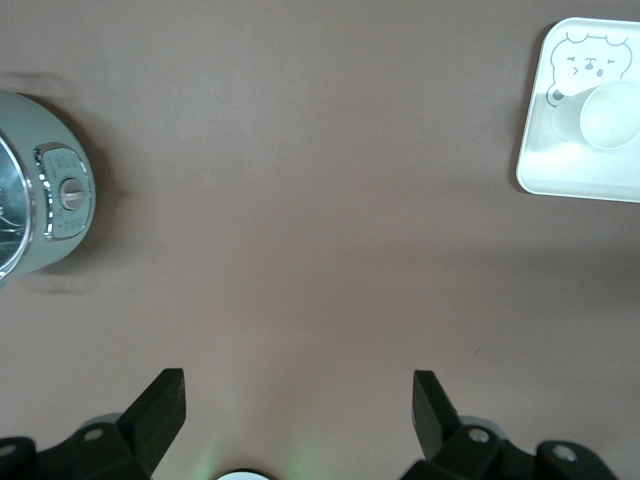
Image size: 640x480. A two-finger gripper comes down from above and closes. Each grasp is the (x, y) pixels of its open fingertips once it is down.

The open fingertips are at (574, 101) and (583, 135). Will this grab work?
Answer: No

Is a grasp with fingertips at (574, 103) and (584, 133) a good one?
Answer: No

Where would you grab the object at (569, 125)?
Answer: [[568, 87], [589, 148]]

